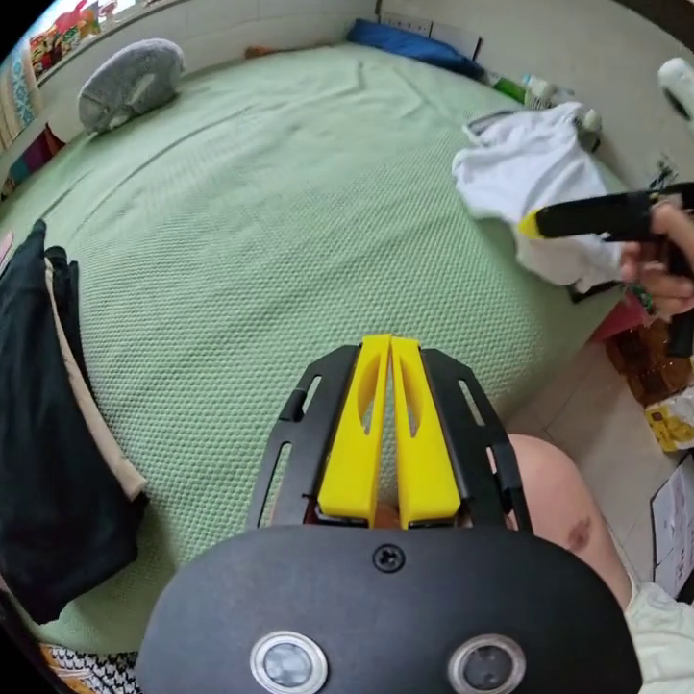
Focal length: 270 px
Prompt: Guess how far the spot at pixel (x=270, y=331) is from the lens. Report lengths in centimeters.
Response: 40.6 cm

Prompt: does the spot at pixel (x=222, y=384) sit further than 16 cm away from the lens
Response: Yep

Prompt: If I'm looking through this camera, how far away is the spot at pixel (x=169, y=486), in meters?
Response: 0.339 m

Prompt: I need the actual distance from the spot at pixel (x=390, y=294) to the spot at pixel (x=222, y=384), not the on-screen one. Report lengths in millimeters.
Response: 286 mm

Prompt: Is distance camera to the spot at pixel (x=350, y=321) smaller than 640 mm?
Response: Yep

